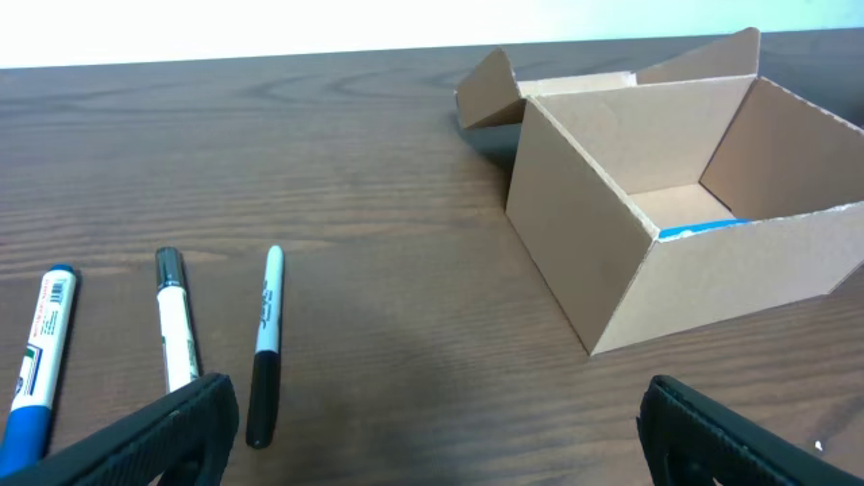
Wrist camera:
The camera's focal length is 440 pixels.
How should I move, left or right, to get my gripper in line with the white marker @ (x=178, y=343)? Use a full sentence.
In the photo, the white marker @ (x=178, y=343) is found to the left of the gripper.
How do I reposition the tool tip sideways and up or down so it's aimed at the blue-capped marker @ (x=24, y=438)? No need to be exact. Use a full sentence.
In the plane normal to the approach direction, the tool must move to align with the blue-capped marker @ (x=24, y=438) by 19 cm left and 10 cm down.
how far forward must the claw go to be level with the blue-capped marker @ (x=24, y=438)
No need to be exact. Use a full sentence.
Depth-wise, along the approach, the blue-capped marker @ (x=24, y=438) lies in front of the fingers by 7 cm.
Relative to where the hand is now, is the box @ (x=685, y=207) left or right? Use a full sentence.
From the hand's current position, the box is to the right.
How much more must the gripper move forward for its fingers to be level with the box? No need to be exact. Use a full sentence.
Counting only the direction the gripper points, the box is ahead of the jaw tips by 27 cm.
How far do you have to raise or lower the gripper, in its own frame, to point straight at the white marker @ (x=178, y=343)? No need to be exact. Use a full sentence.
The TCP, moving up or down in the gripper's frame to center on the white marker @ (x=178, y=343), needs to go 8 cm down.
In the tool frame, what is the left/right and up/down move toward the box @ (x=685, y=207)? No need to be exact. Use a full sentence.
To line the gripper up with the box @ (x=685, y=207) in its own frame, it should move 21 cm right and 6 cm down.
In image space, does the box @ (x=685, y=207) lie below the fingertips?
No.
